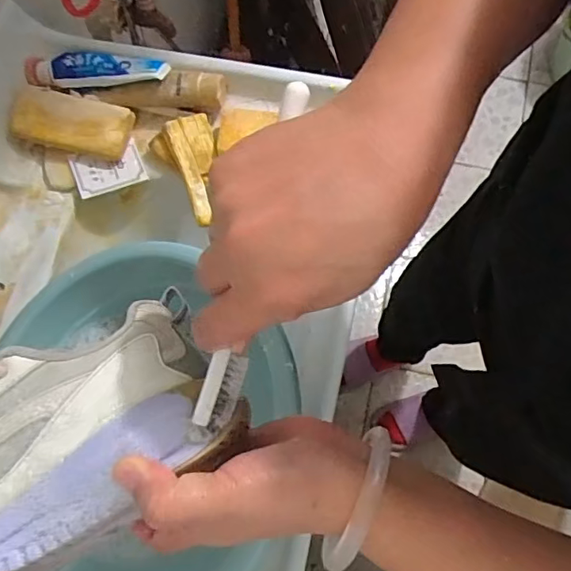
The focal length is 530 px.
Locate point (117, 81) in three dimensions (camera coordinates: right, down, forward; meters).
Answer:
(-0.194, -0.235, 0.613)

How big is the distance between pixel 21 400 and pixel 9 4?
1.745 ft

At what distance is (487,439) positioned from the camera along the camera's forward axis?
0.729 meters

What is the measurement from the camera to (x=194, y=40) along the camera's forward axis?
5.420ft

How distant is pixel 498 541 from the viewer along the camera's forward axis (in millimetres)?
261

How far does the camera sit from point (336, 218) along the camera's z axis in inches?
7.96

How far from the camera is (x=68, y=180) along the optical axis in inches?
24.67

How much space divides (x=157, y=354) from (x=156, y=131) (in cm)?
43.8

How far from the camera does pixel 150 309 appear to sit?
0.298 m

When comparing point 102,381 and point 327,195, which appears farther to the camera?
point 102,381

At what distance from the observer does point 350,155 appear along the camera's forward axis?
0.676 ft

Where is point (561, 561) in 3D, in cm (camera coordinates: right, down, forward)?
(13.7, 13.7, 26.4)

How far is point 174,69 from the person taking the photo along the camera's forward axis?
62.4cm

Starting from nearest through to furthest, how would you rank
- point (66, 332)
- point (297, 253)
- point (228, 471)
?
1. point (297, 253)
2. point (228, 471)
3. point (66, 332)

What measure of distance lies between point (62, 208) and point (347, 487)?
506mm

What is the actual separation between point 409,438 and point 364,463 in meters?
1.030

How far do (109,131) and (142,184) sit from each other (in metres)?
0.069

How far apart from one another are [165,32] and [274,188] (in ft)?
1.922

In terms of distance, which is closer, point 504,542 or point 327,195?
point 327,195

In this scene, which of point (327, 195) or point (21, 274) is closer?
point (327, 195)

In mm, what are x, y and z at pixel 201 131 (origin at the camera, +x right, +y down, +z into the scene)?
(-98, -181, 623)

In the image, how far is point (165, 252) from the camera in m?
0.535

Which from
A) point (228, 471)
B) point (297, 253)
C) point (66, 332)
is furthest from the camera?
point (66, 332)
